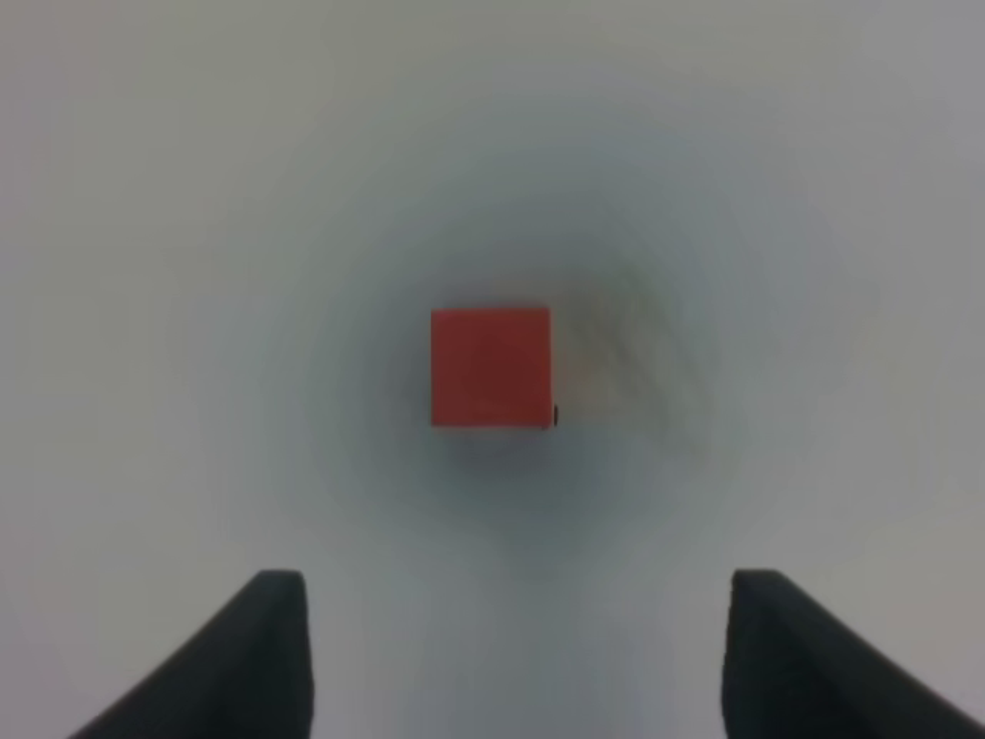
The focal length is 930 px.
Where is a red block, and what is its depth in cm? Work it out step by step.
Position in the image: (490, 353)
Edges: (431, 367), (550, 367)
Apparent size = 550 - 431 = 119 px
True size ≈ 4.0 cm
Distance = focal length · true size / apparent size = 930 · 4.0 / 119 = 31.3 cm
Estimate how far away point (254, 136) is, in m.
0.368
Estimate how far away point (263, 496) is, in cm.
36.1
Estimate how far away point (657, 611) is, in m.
0.351
